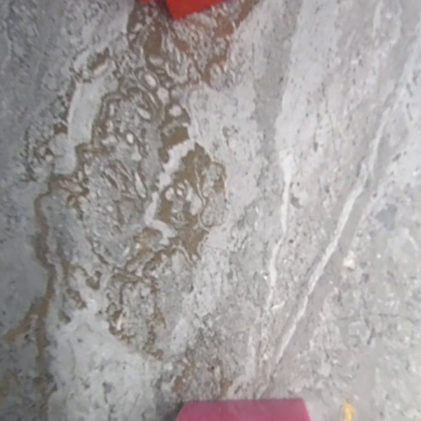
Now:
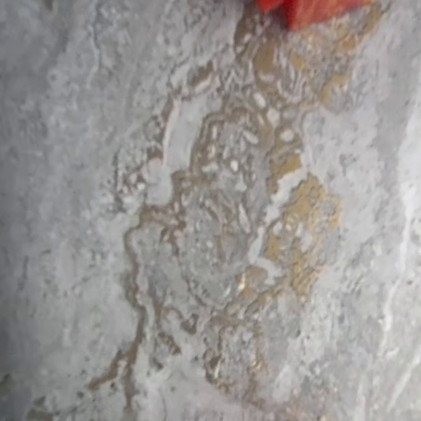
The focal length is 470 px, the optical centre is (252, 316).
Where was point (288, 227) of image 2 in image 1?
[179, 192]
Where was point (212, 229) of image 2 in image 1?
[112, 194]
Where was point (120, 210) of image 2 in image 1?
[31, 179]
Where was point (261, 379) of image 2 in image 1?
[159, 331]
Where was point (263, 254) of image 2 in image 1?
[157, 216]
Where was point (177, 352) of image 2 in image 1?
[83, 307]
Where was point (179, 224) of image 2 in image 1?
[83, 191]
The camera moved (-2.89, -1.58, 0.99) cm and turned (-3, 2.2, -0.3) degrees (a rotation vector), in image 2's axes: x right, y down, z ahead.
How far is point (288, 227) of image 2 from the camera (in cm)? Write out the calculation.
In image 1: (179, 192)
Lens distortion: small, but non-square pixels can throw off triangulation
Depth by eye ~ 9.9 cm
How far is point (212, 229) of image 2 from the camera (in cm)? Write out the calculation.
In image 1: (112, 194)
Lens distortion: small, but non-square pixels can throw off triangulation
Depth by eye ~ 9.8 cm
